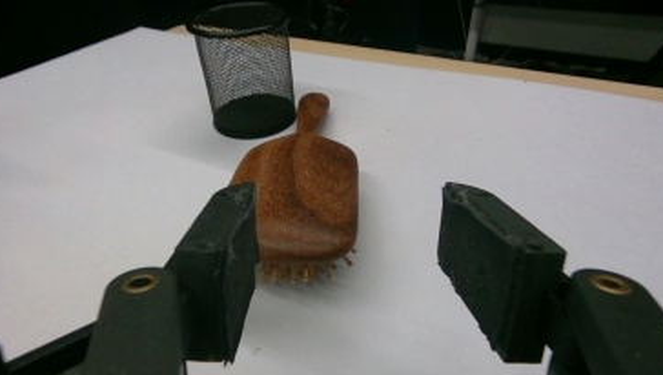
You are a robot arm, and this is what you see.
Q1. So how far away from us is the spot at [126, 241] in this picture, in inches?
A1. 10.4 inches.

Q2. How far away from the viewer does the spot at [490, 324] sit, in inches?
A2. 3.2 inches.

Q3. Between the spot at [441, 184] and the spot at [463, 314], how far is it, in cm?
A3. 11.1 centimetres.

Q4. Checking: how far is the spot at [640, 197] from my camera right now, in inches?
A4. 11.2 inches.

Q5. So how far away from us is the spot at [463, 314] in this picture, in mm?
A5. 215 millimetres.

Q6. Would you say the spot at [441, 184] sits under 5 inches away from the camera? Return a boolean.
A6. False

